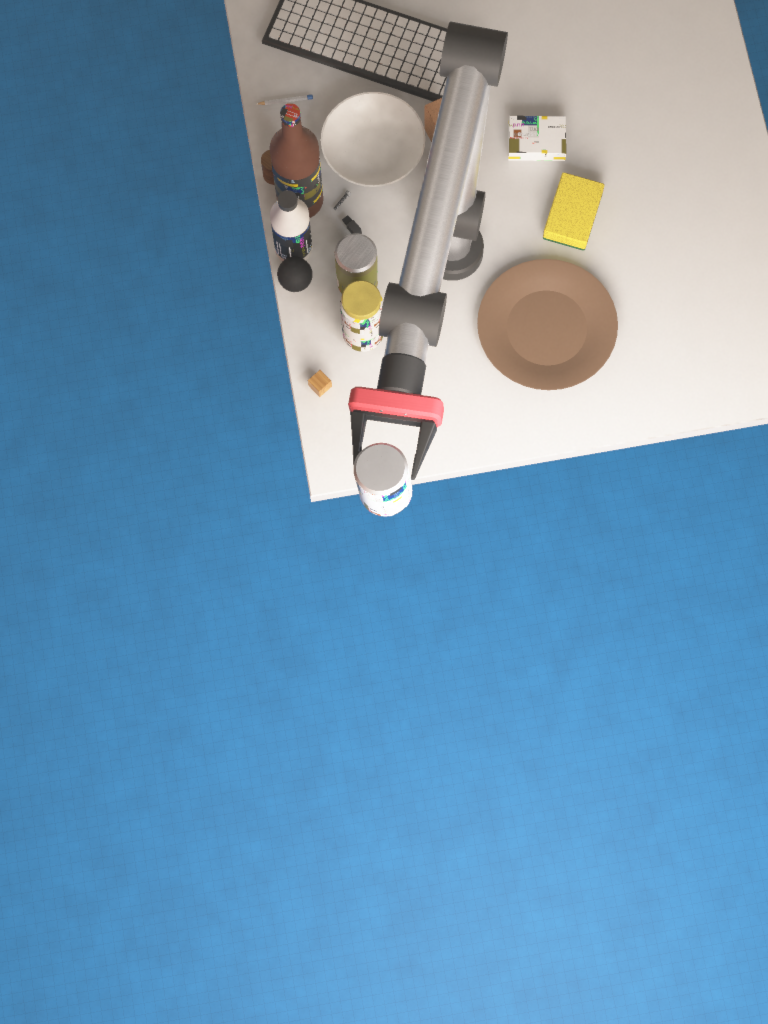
Let me know the depth of the spot at (360, 246).
1) 2.01 meters
2) 3.16 meters
2)
What is the direct line distance between the keyboard located at (362, 42) and the jar located at (361, 315)?
1) 0.56 meters
2) 1.10 meters
1)
From where this photo was taken, how far away is the can located at (383, 479)?
1) 6.95 meters
2) 4.35 meters
3) 2.73 meters
3)
distance from camera to the keyboard located at (362, 42)?
1) 6.74 meters
2) 3.38 meters
2)
What's the camera depth reading for the jar located at (361, 315)?
1) 3.10 meters
2) 1.48 meters
1)
